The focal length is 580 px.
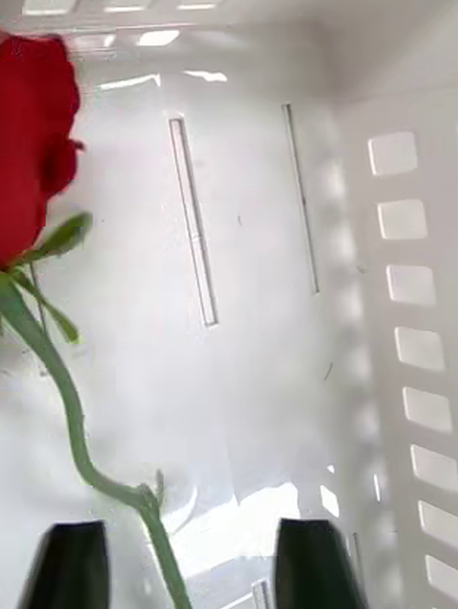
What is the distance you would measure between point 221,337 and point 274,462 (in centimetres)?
5.5

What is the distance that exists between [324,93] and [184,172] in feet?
0.23

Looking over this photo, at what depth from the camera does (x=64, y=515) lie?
0.621 feet

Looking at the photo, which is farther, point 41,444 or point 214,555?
point 214,555

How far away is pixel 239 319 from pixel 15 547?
105 mm

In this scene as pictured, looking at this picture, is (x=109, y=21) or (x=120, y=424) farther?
(x=120, y=424)

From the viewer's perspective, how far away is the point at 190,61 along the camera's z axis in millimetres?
195

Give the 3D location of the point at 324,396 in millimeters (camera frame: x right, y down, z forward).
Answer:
(38, 36, 241)

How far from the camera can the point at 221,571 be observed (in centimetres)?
22.3

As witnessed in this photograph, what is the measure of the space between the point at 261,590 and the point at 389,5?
22.1cm

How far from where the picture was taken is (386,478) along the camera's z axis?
26.3 centimetres

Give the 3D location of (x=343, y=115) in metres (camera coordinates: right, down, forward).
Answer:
(0.046, -0.076, 0.229)

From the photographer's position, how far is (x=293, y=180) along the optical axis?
22.3 centimetres

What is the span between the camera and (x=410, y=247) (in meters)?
0.22

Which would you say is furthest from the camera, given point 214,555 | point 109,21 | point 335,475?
point 335,475

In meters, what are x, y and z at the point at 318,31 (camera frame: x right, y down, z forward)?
(0.035, -0.108, 0.222)

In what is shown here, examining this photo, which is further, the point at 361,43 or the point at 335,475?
the point at 335,475

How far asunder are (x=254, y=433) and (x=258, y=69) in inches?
5.36

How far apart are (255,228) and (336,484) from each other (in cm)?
11.2

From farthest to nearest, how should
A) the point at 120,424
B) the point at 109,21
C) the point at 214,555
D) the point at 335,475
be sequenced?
the point at 335,475 → the point at 214,555 → the point at 120,424 → the point at 109,21

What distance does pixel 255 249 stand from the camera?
21.7 centimetres

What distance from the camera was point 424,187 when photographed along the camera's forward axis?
0.21m

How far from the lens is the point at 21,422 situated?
0.18 metres
